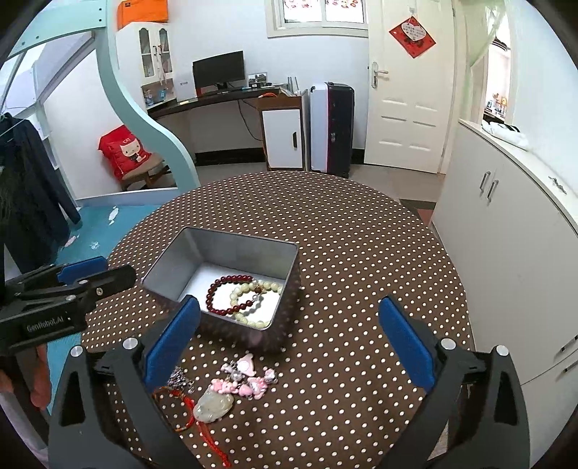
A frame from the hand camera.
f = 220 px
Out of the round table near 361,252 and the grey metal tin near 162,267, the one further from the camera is the round table.
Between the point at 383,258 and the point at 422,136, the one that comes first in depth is the point at 383,258.
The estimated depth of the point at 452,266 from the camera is 25.1 centimeters.
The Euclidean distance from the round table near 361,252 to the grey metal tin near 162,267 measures 24.8 centimeters.
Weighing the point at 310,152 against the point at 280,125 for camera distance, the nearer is the point at 280,125.
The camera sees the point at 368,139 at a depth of 186.8 centimeters.
